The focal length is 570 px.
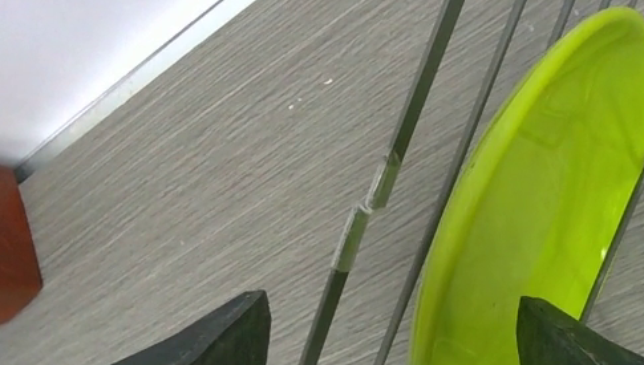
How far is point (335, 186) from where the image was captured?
31.0 cm

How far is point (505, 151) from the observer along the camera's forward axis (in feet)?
0.395

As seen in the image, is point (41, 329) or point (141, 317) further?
point (41, 329)

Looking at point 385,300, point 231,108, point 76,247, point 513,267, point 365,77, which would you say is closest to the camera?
point 513,267

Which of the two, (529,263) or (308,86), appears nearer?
(529,263)

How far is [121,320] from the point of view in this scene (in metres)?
0.381

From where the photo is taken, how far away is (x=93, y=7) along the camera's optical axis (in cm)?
35.7

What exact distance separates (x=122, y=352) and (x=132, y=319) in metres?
0.023

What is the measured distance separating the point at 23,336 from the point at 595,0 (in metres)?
0.425

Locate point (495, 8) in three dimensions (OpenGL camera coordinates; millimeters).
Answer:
(84, 83, -274)

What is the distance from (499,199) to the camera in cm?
12.9

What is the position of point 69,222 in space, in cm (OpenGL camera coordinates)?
(-17.1, -2.9, -41.8)

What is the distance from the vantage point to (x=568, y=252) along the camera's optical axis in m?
0.170

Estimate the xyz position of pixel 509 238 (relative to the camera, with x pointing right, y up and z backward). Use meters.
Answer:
(0.048, -0.014, -0.141)

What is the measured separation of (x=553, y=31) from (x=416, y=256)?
12.3 cm

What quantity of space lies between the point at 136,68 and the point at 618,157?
319 millimetres

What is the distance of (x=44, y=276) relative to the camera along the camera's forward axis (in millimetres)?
425

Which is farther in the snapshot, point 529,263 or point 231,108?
point 231,108

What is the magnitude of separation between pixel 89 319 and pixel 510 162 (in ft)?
1.139

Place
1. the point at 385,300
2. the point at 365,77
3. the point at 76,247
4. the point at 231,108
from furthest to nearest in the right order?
the point at 76,247
the point at 231,108
the point at 365,77
the point at 385,300

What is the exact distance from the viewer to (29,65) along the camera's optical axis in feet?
1.258

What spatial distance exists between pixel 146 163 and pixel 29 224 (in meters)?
0.119

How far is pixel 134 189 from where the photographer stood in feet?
1.274
